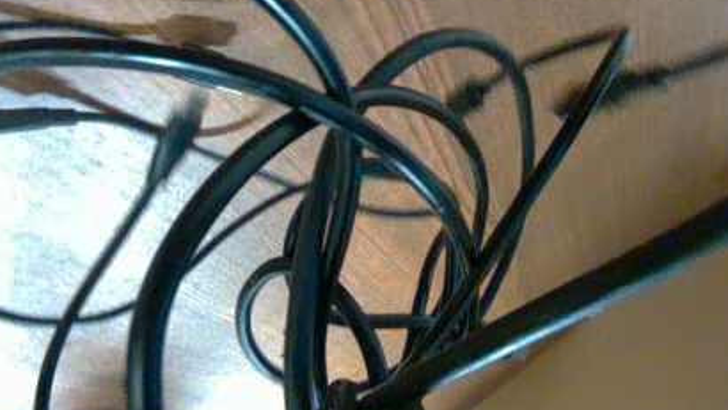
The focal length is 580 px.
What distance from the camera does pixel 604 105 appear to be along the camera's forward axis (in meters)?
0.461

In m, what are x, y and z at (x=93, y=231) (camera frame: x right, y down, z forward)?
(-0.132, 0.013, 0.285)

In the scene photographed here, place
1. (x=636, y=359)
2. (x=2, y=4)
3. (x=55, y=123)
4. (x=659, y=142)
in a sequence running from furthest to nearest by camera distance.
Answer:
1. (x=636, y=359)
2. (x=659, y=142)
3. (x=55, y=123)
4. (x=2, y=4)

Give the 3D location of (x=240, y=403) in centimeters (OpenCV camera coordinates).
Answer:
(-10.4, 16.8, 48.8)

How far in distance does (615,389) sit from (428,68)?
70.5 centimetres

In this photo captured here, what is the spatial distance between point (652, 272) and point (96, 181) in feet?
0.801

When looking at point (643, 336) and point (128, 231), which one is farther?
point (643, 336)

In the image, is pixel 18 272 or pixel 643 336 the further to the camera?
pixel 643 336

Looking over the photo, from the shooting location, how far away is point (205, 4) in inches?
9.25

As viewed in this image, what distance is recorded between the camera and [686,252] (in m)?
0.086

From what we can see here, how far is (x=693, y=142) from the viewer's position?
62.0 centimetres

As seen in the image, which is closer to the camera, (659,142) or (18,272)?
(18,272)

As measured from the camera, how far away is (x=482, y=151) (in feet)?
1.362

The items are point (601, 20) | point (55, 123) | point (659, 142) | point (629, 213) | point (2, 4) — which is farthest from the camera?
point (629, 213)

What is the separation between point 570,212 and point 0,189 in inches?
19.17

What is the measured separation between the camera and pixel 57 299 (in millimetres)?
303

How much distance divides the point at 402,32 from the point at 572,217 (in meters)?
0.362

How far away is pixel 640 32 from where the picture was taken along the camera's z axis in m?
0.415

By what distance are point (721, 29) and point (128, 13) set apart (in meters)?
0.478

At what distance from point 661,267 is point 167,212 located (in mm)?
259

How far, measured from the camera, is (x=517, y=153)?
0.441 meters

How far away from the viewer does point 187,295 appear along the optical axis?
355 mm

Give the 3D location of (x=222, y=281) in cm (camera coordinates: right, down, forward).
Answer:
(-8.8, 4.8, 36.3)
